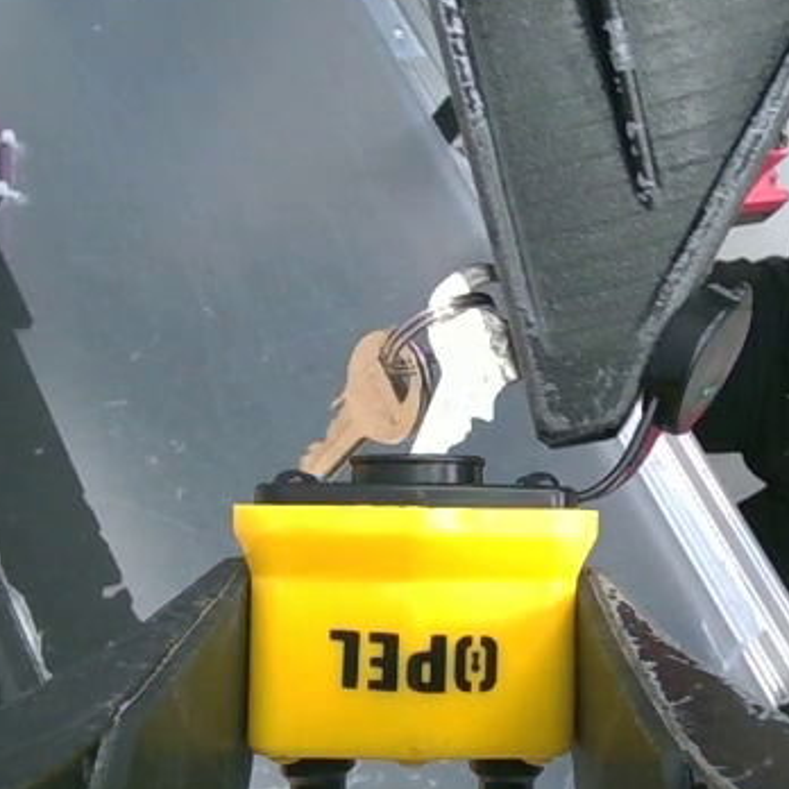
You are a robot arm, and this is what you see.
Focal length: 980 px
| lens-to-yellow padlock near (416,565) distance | 0.124 m. |
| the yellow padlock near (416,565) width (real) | 0.041 m. |
